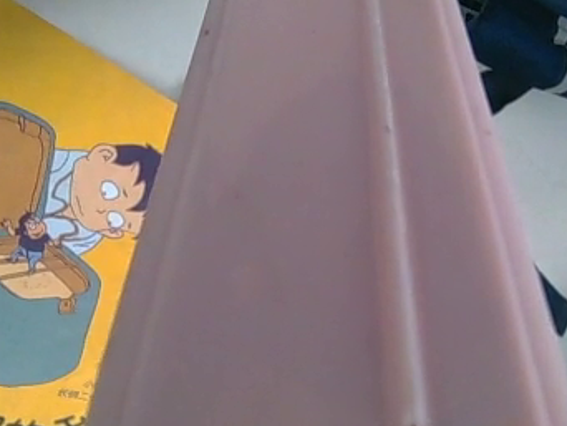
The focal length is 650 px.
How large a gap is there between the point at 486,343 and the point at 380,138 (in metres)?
0.029

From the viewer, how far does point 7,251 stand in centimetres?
24.9

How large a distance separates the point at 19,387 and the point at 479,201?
22.3 cm

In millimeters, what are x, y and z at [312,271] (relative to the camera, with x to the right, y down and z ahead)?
(3, 6, 68)

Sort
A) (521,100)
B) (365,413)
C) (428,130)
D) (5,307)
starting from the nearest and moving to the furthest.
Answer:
1. (365,413)
2. (428,130)
3. (5,307)
4. (521,100)

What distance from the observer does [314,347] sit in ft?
0.203

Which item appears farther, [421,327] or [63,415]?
[63,415]

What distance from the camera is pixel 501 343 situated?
0.061m

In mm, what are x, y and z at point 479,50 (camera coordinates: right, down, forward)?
(111, -92, 369)

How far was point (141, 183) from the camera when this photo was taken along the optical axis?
27.6 cm

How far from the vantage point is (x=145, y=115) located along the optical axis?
10.88 inches

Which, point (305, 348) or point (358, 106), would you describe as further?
point (358, 106)

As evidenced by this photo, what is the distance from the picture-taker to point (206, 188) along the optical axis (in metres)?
0.075

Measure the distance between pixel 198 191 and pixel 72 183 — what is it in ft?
0.658

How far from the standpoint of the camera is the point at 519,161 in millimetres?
430

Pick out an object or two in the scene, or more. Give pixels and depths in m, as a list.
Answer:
- pink folder [337, 277]: 0.067 m

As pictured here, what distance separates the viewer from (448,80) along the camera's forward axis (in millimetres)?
84

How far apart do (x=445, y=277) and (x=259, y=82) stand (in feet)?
0.121
